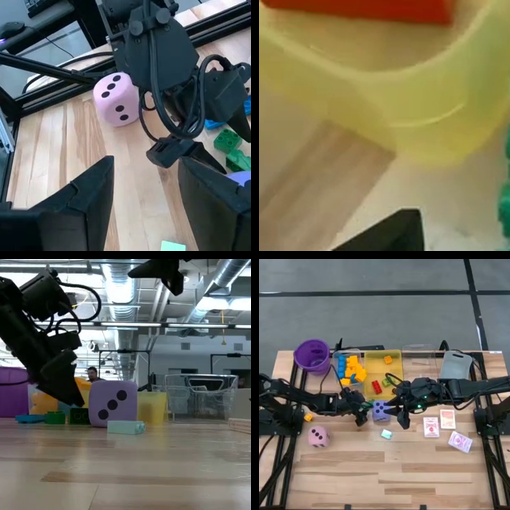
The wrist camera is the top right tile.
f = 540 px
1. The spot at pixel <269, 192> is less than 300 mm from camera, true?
yep
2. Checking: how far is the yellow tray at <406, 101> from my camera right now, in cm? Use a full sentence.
Along the camera's viewing axis, the yellow tray at <406, 101> is 11 cm out.
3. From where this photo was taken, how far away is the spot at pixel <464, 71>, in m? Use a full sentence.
The z-distance from the camera to the spot at pixel <464, 71> is 0.11 m.
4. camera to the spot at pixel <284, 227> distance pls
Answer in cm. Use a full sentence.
Relative to the camera, the spot at pixel <284, 227> sits at a depth of 16 cm.
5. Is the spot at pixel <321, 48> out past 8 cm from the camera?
yep
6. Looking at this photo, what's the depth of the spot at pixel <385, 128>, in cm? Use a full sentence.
In camera coordinates, the spot at pixel <385, 128> has a depth of 15 cm.
